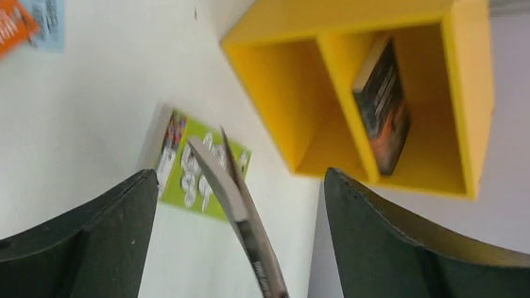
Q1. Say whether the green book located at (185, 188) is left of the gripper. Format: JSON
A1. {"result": true}

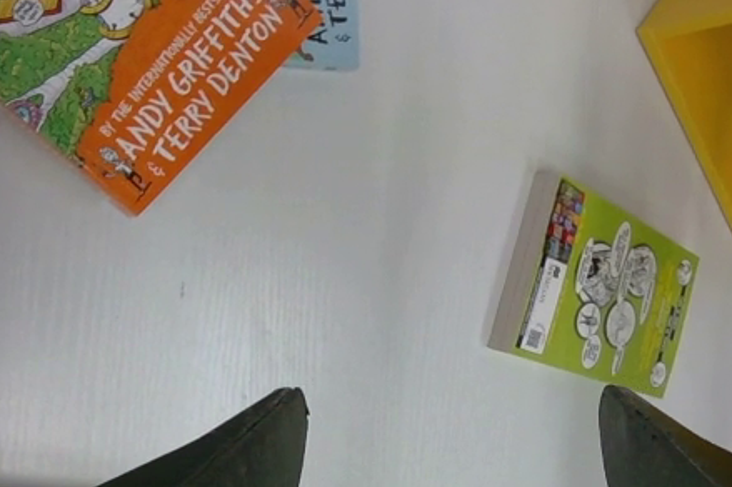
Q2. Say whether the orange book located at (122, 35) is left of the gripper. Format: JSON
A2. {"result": true}

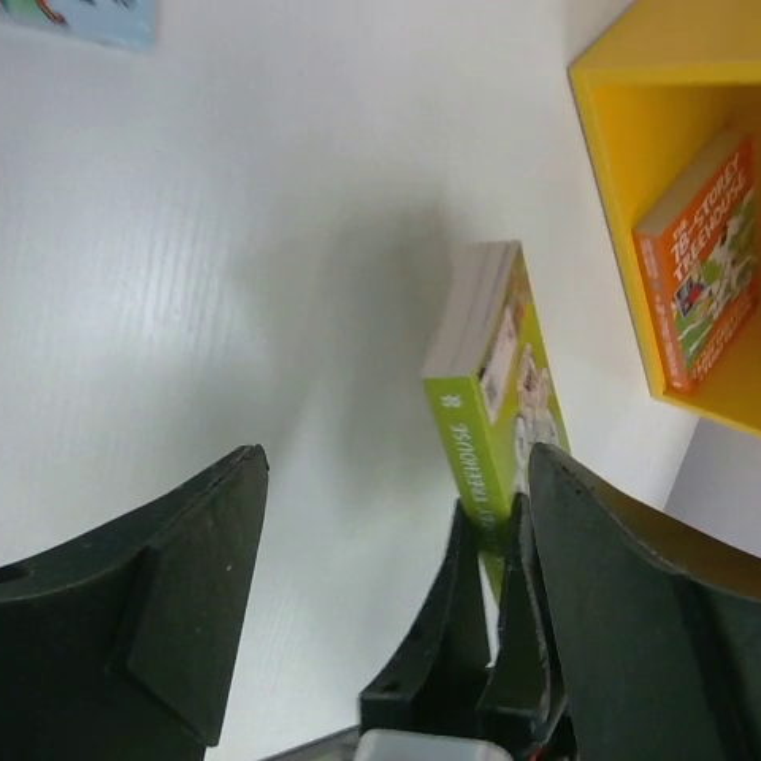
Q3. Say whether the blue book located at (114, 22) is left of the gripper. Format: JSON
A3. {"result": true}

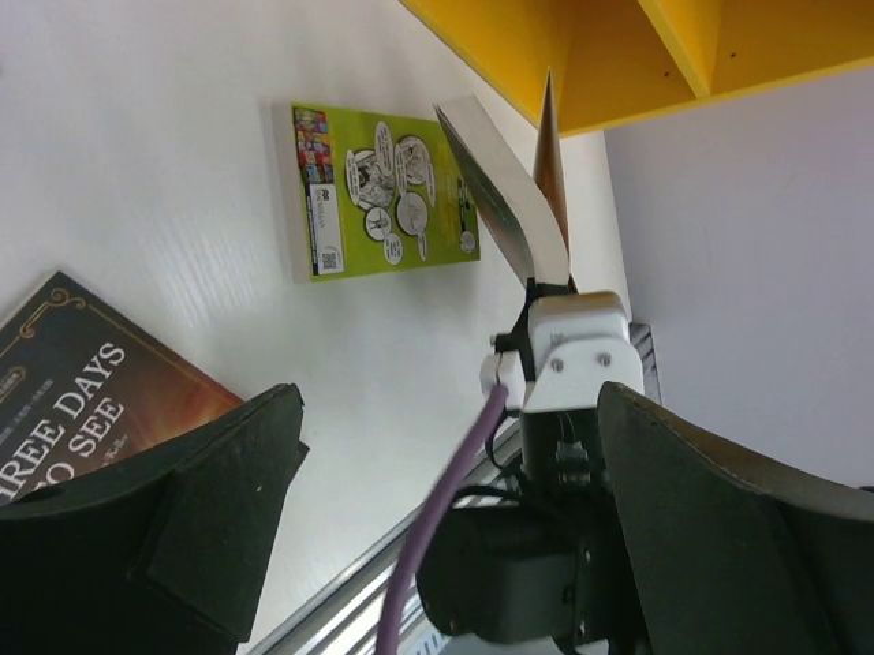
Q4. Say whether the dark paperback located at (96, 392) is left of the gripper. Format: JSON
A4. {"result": true}

